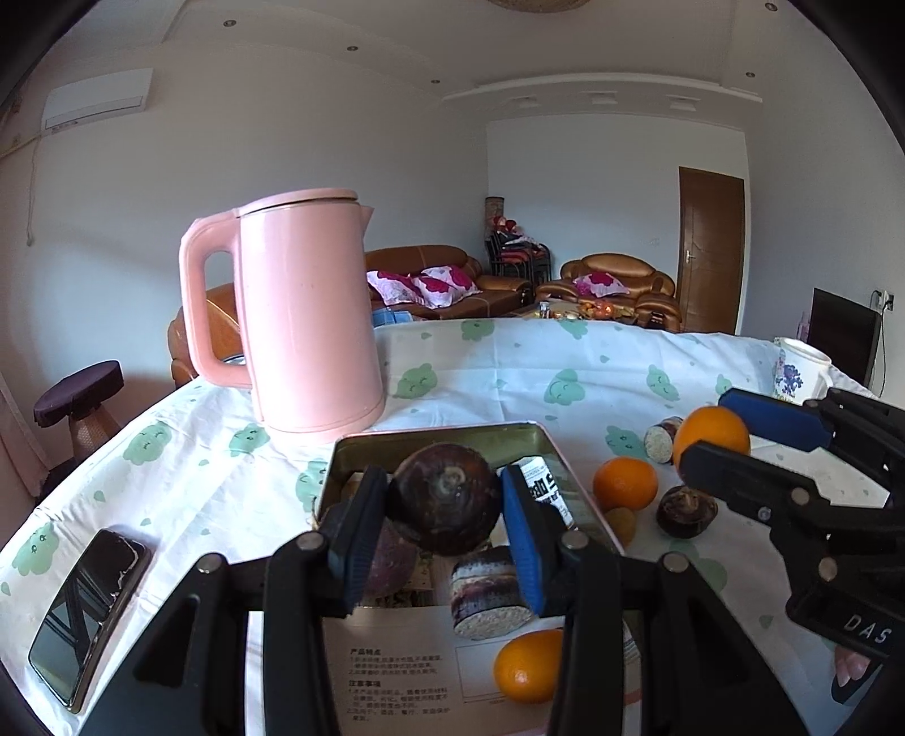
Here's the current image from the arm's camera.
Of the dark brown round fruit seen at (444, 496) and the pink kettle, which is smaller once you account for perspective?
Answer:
dark brown round fruit
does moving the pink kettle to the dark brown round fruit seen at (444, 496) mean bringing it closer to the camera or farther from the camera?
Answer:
closer
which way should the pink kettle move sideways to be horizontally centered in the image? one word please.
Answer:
right
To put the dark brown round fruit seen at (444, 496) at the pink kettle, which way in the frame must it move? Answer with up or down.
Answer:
up
